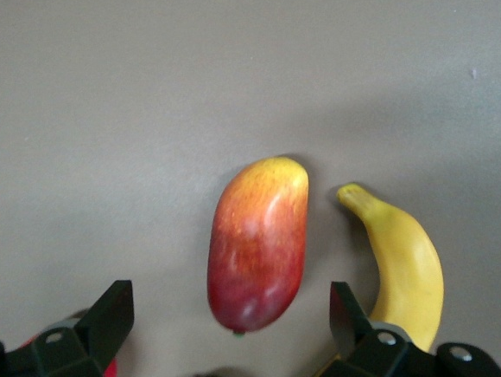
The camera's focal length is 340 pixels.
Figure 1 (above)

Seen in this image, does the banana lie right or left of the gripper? right
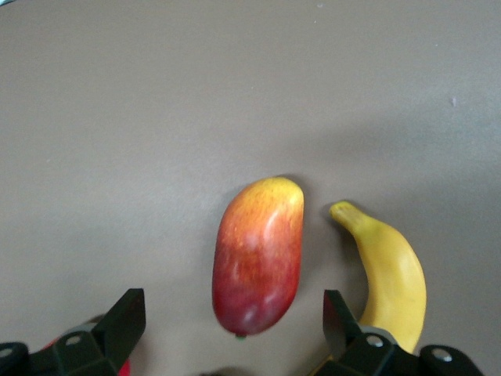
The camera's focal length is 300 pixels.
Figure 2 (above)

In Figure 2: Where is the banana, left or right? right
